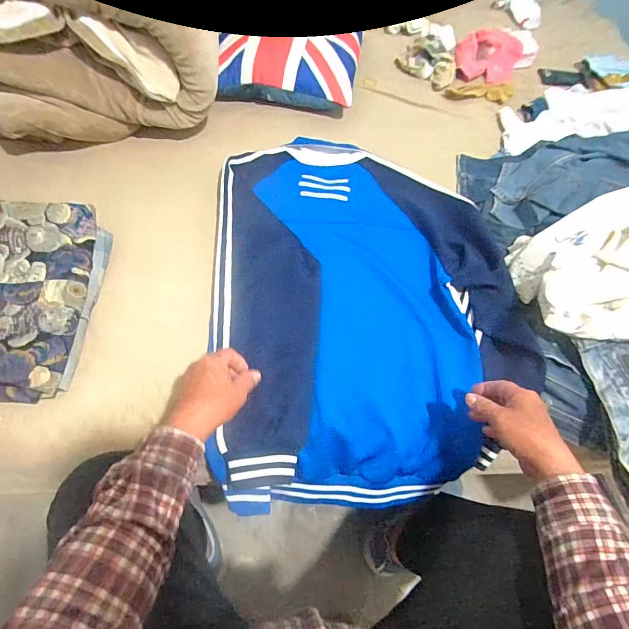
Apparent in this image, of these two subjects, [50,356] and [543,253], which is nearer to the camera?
[50,356]

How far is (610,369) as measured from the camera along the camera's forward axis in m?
0.584

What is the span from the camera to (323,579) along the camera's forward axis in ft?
2.517

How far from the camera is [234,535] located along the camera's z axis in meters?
0.782

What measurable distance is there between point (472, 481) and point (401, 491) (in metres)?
0.369

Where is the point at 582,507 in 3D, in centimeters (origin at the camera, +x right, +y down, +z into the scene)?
(26.5, 19.1, 37.1)

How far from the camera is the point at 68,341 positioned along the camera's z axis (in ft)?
1.862

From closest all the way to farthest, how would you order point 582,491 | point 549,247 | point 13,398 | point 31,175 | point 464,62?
point 582,491, point 13,398, point 549,247, point 31,175, point 464,62

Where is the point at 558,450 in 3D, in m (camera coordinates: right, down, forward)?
(0.272, 0.152, 0.418)

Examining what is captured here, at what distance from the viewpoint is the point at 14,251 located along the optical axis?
23.04 inches

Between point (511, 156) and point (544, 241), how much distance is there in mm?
311

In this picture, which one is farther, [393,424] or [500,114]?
[500,114]

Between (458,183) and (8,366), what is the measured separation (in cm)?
88.9

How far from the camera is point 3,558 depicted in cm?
79.1

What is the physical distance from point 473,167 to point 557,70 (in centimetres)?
49.1

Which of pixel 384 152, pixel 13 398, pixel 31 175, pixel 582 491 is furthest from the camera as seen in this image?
pixel 384 152

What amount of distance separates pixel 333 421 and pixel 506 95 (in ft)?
3.123

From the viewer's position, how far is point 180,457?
39.4 centimetres

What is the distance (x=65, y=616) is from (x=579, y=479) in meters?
0.477

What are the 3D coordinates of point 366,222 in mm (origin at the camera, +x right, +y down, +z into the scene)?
(104, -183, 745)

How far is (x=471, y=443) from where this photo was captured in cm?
58.2

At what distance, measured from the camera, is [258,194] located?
2.453 feet

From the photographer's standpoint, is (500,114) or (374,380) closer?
(374,380)
